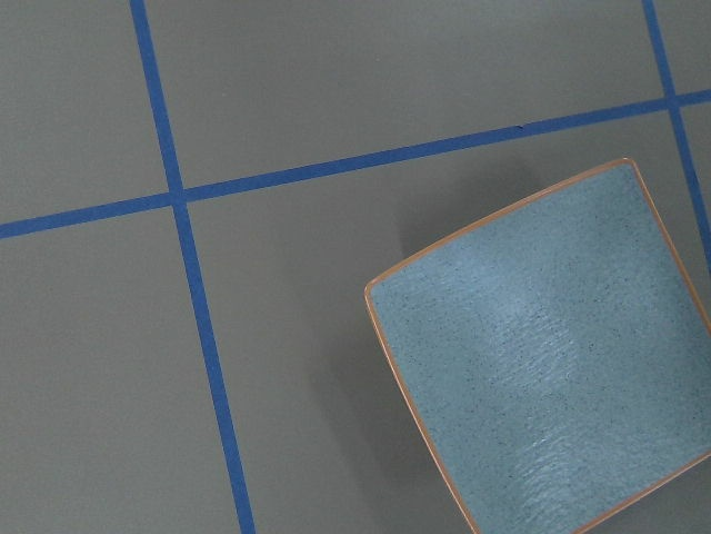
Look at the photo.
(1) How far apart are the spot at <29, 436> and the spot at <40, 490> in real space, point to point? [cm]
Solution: 3.8
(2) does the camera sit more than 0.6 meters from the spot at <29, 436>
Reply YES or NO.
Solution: NO
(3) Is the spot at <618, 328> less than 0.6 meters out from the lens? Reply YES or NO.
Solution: YES
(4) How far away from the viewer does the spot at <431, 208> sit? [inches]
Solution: 15.7
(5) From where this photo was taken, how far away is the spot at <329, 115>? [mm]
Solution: 394
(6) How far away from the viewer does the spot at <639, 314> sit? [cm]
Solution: 35.0
